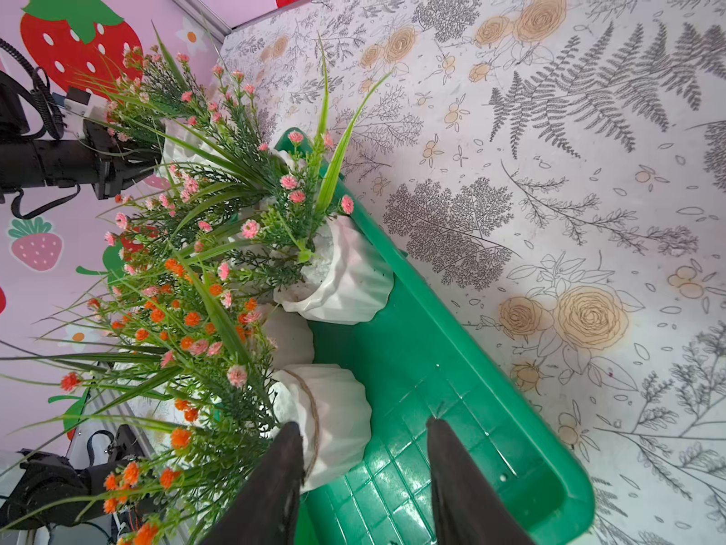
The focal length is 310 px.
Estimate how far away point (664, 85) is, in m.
0.205
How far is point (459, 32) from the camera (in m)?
0.309
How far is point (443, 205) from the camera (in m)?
0.279
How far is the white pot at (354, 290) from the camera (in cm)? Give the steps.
Actual size ~ 7.5 cm
Edge pixels: (314, 319), (370, 243)
Apparent size = sqrt((370 - 314)**2 + (319 - 243)**2) = 94 px
Depth = focal length * actual size / apparent size = 310 * 7.5 / 94 = 24.7 cm
